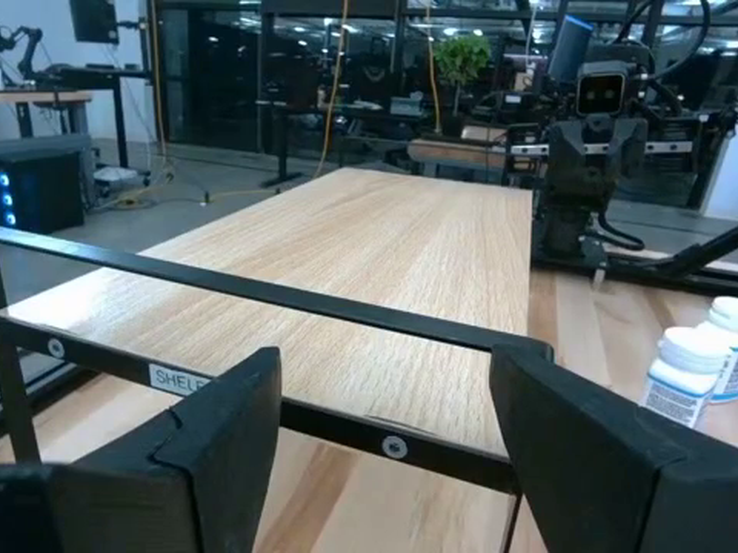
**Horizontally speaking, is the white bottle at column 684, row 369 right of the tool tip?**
Yep.

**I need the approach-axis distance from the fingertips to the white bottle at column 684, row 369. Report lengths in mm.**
~205 millimeters.

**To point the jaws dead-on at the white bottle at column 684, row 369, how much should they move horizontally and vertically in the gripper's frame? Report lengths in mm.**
Right 228 millimeters, down 118 millimeters.

